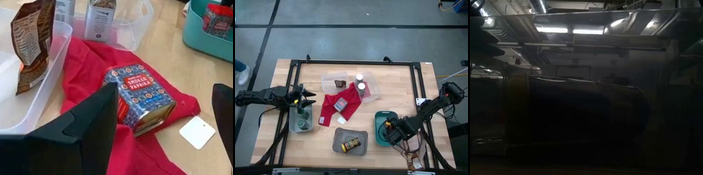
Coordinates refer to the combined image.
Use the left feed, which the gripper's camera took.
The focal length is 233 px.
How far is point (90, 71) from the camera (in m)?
0.321
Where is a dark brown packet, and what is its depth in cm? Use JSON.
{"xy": [35, 39], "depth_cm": 28.0}
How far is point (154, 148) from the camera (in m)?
0.274
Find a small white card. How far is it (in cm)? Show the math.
Location: (196, 133)
Opposite edges: (187, 123), (207, 141)
Size in the image = √((207 − 187)² + (141 − 123)²) = 27 px
Physical size ≈ 3.5 cm
Distance = focal length × physical size ÷ size in the image = 233 × 3.5 ÷ 27 = 30.2 cm
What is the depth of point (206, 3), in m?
0.560
